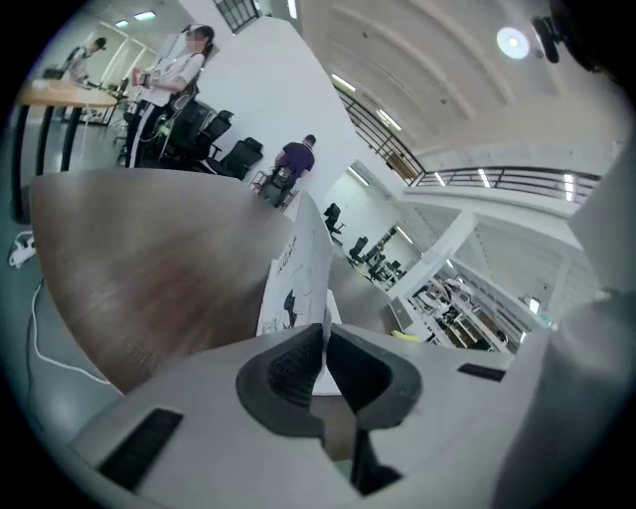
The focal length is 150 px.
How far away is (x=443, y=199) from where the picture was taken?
249.6 cm

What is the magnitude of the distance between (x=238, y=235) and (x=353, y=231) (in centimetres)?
551.6

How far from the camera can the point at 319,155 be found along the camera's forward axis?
2.39m

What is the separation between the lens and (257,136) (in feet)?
6.98

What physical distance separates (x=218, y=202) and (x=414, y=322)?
875mm

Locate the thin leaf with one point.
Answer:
(299,268)

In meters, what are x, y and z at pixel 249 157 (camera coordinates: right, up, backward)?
(-1.149, 1.561, -2.101)

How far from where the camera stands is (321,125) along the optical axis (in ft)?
7.17

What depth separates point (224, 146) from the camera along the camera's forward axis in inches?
82.25

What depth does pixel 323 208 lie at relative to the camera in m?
5.22

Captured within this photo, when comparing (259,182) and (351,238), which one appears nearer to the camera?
(259,182)

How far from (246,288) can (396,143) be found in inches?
217.11

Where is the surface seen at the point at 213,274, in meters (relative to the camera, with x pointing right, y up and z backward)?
(-0.169, -0.036, -0.208)

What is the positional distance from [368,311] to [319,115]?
308.2 centimetres

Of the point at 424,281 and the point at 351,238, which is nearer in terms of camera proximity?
the point at 424,281

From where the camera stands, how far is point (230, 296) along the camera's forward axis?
201mm

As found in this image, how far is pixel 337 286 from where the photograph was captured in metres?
0.52
